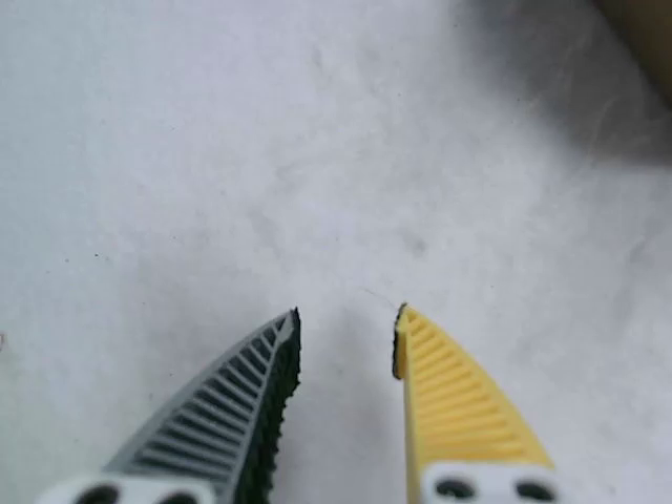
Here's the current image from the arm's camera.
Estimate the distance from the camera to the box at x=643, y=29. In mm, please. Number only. 157
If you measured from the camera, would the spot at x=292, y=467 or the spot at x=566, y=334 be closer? spot at x=566, y=334
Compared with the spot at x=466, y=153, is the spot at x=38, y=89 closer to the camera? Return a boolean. false
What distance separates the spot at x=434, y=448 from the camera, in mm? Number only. 91
